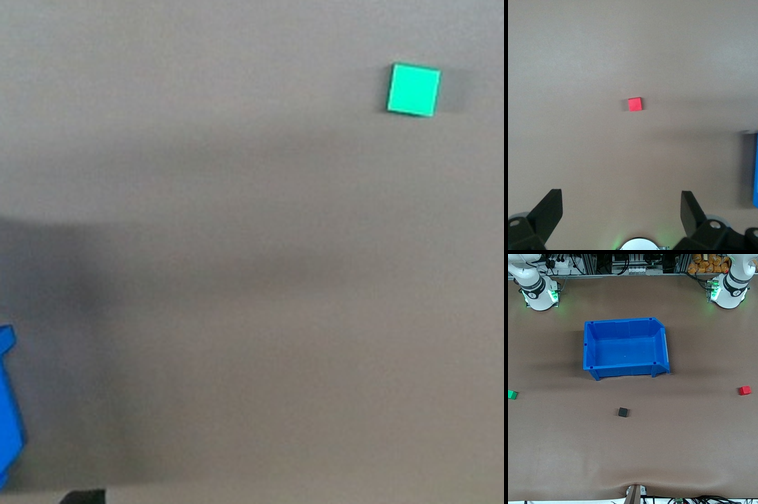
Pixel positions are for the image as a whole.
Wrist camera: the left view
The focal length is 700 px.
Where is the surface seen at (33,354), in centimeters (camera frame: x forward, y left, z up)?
(69.6, 20.1, -9.6)

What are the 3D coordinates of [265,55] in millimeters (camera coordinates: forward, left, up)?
(565, -12, 158)

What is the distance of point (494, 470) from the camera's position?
647 millimetres

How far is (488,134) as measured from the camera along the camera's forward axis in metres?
0.55

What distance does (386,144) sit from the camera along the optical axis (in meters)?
0.57

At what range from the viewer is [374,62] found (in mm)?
550

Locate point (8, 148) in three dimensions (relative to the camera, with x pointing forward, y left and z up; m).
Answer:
(0.633, 0.204, 0.089)

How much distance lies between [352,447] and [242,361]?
0.443 ft

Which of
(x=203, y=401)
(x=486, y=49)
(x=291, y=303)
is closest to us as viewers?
(x=486, y=49)

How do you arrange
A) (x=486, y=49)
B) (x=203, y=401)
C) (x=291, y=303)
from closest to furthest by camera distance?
(x=486, y=49) → (x=291, y=303) → (x=203, y=401)

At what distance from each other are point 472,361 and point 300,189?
0.22 m

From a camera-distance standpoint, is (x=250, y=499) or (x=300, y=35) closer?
(x=300, y=35)

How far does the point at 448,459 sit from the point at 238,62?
411 mm

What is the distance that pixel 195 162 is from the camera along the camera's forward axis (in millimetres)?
605

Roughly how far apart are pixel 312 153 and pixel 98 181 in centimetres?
18.7

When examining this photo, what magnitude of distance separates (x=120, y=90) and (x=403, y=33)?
0.23 m

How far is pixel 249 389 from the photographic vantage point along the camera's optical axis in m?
0.67

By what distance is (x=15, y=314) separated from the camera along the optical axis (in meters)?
0.69

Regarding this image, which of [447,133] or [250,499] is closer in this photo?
[447,133]

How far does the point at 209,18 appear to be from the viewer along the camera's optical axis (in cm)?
56.4

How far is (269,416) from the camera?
67.2 centimetres

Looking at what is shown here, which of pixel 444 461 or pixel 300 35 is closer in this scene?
pixel 300 35

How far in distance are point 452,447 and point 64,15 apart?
1.666 ft
